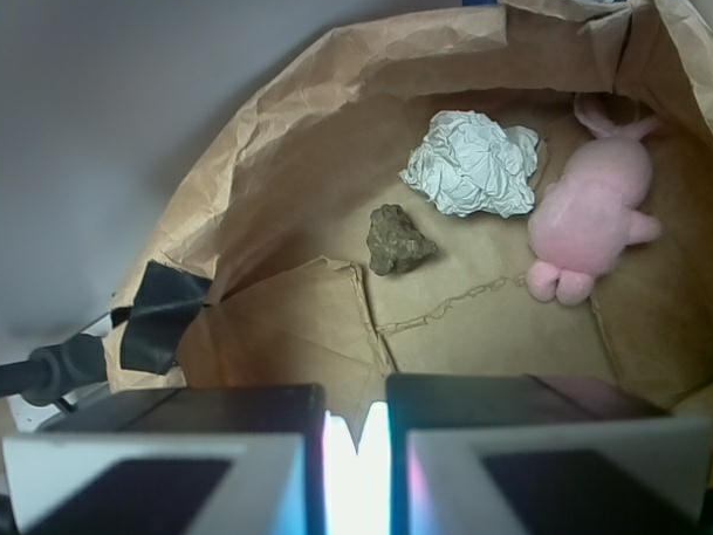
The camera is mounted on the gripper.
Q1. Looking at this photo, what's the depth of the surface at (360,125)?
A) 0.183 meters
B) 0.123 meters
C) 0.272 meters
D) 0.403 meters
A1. A

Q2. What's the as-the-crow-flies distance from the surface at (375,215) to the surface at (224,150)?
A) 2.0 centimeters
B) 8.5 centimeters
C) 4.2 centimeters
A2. B

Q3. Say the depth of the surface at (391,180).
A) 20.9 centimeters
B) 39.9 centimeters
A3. A

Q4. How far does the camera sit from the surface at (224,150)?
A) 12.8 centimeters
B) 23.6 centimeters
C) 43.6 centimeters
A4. A

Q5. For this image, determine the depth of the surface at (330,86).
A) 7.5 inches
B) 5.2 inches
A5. B

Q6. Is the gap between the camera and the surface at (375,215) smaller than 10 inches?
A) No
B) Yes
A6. B

